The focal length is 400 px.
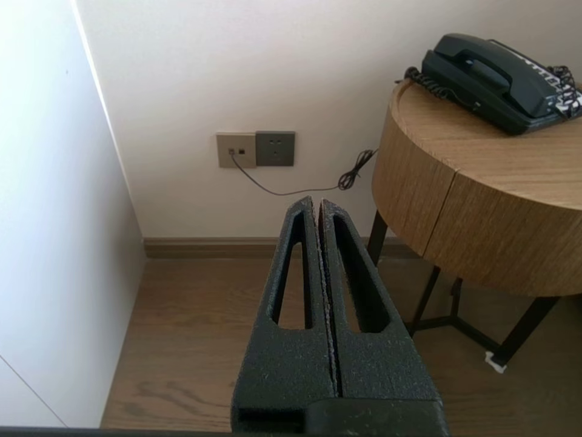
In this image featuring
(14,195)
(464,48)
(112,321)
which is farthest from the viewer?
(112,321)

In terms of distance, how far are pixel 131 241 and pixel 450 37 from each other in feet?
2.54

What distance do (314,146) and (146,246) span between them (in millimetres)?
512

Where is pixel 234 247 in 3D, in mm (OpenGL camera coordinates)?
(-155, -77, -1059)

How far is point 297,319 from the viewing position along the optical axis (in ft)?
3.09

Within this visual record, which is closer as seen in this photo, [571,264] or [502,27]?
[571,264]

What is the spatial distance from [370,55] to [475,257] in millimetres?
419

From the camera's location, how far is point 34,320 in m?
0.54

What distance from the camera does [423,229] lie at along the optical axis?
0.59 m

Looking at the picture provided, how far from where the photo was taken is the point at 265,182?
37.12 inches

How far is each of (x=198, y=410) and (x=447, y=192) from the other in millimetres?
659

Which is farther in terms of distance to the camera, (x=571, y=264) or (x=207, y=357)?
(x=207, y=357)

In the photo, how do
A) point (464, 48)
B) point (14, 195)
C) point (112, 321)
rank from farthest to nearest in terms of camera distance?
point (112, 321) → point (464, 48) → point (14, 195)

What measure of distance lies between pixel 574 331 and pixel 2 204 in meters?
1.15

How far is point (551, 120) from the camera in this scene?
57.4cm

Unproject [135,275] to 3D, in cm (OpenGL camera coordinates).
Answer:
(-38.5, -14.1, -95.5)

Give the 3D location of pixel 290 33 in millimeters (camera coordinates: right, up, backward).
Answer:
(-3, 324, -690)

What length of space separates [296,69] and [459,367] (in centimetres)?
71.6

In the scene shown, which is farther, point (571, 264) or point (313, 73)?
point (313, 73)

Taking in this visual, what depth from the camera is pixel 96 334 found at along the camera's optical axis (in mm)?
750

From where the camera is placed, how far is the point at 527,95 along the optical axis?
56.3 centimetres

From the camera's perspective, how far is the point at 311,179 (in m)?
0.96

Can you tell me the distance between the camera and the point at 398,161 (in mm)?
605
